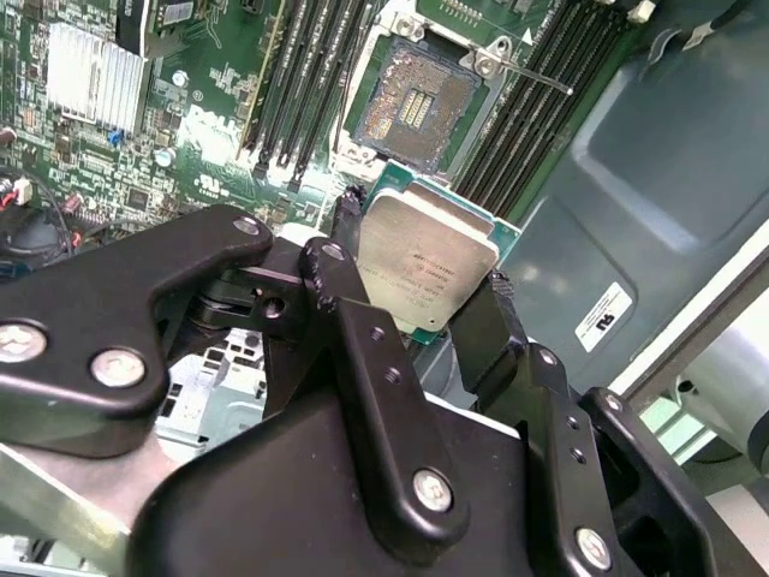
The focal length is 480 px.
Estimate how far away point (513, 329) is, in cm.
13.0
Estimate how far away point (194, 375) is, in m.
0.315
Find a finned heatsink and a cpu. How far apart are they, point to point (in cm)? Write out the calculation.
Finned heatsink: pixel (91, 71), depth ~ 23.8 cm
Cpu: pixel (425, 259), depth ~ 14.7 cm
Difference across the image ~ 18.9 cm
Depth difference = 23.8 - 14.7 = 9.1 cm
Straight-line distance = sqrt(difference across the image**2 + depth difference**2) = sqrt(18.9**2 + 9.1**2) = 21.0 cm
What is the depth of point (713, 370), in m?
0.340
